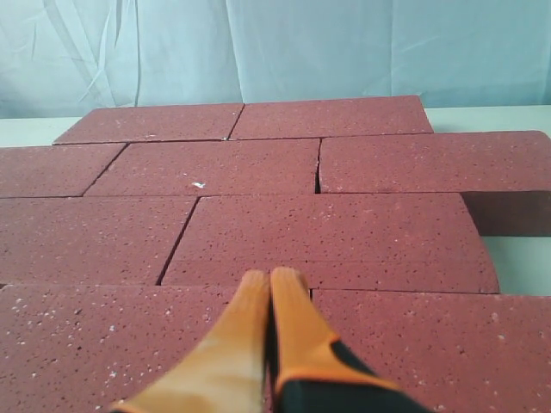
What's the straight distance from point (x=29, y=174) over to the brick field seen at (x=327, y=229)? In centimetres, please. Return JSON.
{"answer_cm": 35.0}

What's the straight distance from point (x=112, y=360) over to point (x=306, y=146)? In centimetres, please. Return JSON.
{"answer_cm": 29.5}

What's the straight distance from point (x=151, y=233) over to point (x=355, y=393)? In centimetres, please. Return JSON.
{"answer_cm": 32.6}

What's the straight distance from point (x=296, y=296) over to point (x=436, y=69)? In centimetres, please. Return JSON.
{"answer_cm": 61.4}

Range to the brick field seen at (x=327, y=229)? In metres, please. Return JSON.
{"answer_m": 0.347}

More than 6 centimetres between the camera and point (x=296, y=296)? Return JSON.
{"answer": true}

